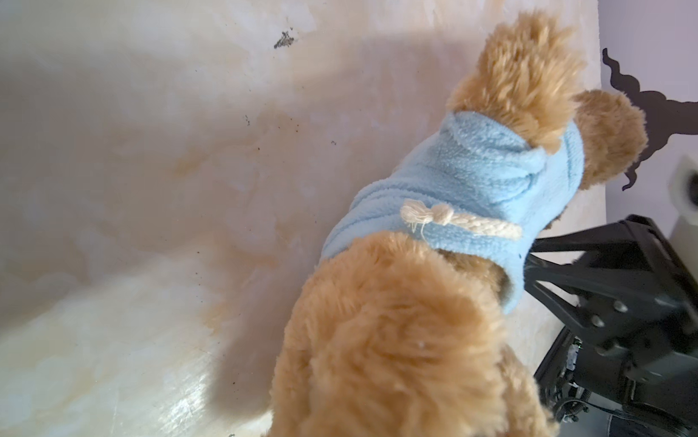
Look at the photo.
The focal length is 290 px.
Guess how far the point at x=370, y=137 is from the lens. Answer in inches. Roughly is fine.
8 in
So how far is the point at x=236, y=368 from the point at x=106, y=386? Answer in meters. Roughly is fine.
0.05 m
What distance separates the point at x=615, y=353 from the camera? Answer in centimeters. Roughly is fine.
20 cm
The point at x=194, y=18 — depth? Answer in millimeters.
134 mm
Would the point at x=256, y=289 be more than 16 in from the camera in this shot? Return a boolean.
false
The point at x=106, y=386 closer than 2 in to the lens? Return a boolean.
false
